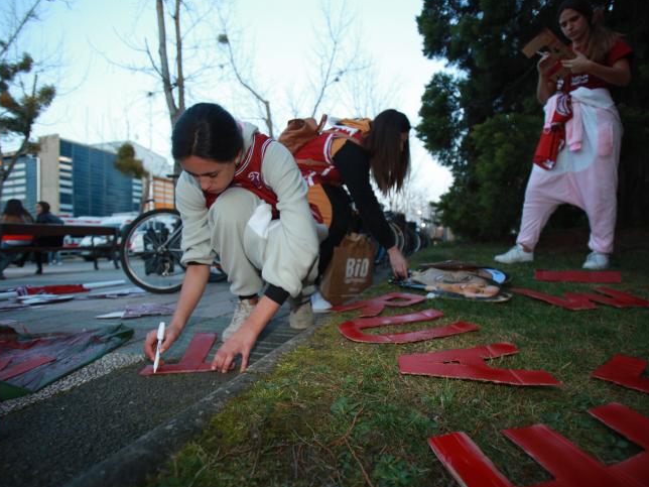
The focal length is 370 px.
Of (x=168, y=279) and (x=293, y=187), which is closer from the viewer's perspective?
(x=293, y=187)

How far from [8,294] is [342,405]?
3.69m

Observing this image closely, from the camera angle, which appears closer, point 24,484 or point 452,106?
point 24,484

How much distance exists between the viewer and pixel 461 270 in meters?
2.61

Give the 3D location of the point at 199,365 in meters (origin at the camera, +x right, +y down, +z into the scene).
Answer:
(-0.47, 0.46, 1.40)

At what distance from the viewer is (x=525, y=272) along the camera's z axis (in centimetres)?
308

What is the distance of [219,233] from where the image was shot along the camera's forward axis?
1.73 meters

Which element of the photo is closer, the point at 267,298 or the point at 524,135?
the point at 267,298

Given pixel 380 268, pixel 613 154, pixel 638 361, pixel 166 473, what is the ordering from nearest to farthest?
pixel 166 473 < pixel 638 361 < pixel 613 154 < pixel 380 268

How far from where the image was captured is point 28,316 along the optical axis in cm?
255

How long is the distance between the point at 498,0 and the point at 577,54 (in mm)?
2251

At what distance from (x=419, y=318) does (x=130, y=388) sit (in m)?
1.27

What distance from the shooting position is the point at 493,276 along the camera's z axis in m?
2.49

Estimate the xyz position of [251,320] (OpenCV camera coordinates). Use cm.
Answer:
(-24, 26, 125)

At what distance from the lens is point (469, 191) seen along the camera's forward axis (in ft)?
18.4

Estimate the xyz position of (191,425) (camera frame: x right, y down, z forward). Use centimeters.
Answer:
(-30, 42, 86)

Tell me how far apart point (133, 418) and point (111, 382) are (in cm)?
33

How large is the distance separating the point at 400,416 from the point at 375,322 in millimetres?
899

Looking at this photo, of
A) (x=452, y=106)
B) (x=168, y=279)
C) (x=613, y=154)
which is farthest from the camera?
(x=452, y=106)

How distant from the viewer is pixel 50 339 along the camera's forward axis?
5.90 ft

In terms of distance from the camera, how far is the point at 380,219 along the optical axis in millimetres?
2234

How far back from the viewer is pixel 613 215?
295 centimetres

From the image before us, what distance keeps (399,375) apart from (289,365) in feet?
1.22
